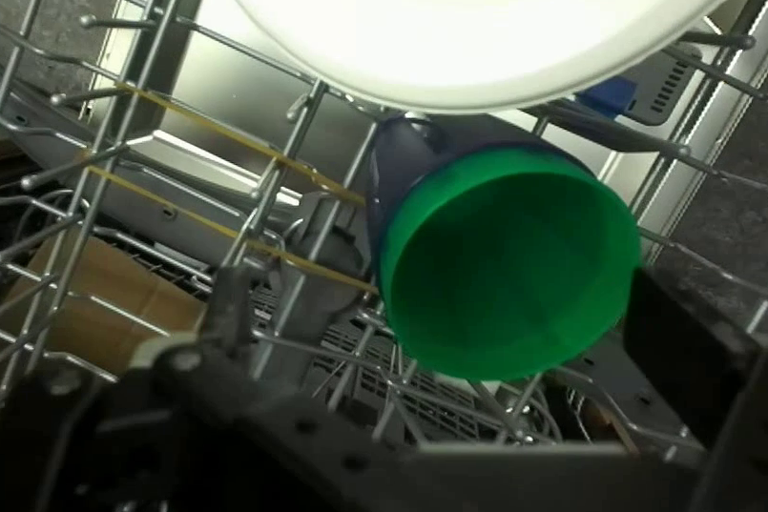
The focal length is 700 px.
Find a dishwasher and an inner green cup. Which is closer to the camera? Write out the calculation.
Dishwasher: pixel (670, 394), depth ≈ 14.1 cm
Inner green cup: pixel (508, 253), depth ≈ 23.8 cm
Comparison: 14.1 < 23.8
Closer: dishwasher
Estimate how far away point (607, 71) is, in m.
0.168
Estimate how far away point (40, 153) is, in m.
0.335
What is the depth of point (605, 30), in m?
0.168
